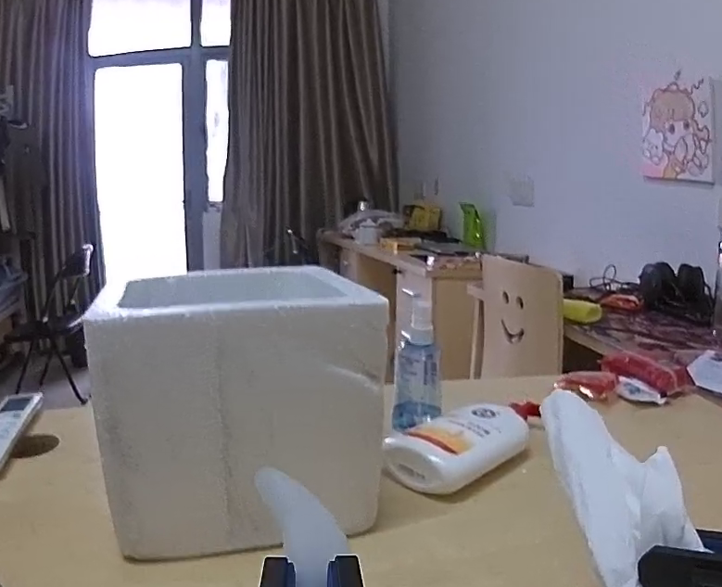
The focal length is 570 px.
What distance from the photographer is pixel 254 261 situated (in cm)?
368.3

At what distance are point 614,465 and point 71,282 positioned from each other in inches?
125.09

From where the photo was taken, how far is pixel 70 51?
10.610 feet

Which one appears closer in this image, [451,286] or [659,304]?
[659,304]

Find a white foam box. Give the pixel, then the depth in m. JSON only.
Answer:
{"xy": [240, 412], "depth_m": 0.318}

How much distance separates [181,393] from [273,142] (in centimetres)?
355.0

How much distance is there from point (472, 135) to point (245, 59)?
66.51 inches

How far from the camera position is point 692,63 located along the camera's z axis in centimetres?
133.8

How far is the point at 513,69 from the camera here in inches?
91.52

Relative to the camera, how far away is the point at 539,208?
2.209 m

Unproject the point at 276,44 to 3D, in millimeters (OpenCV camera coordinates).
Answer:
(-516, -1701, 3573)

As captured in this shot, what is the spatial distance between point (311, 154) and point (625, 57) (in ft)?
7.928

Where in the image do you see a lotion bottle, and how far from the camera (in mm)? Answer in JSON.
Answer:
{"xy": [458, 449], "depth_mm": 427}

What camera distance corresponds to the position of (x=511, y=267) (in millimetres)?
1256

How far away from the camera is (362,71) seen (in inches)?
147.48

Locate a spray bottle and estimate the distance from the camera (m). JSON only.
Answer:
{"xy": [416, 375], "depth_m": 0.531}

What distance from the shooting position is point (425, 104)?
3.300m

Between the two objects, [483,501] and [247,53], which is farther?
[247,53]

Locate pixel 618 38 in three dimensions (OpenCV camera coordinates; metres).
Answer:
(0.851, -0.890, 1.636)

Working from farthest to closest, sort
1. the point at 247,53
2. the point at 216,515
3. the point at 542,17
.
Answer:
the point at 247,53
the point at 542,17
the point at 216,515
